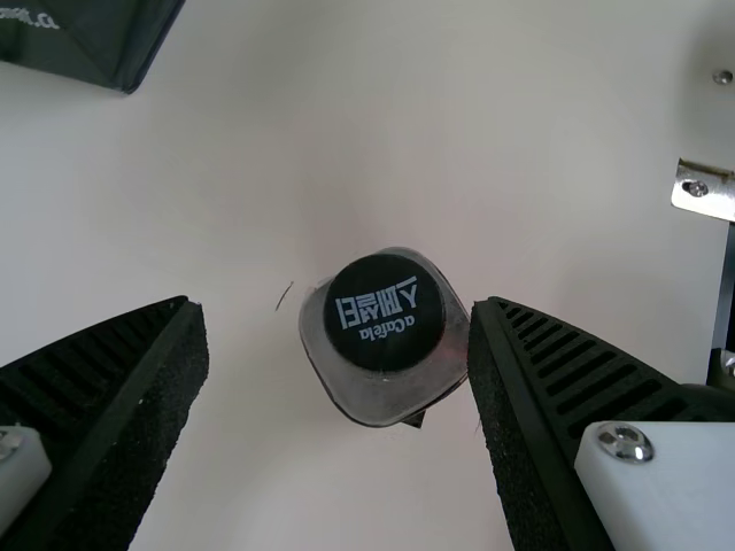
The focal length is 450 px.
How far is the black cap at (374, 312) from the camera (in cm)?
14.7
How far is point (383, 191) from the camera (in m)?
0.329
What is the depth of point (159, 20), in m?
0.369
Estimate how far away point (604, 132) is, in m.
0.332
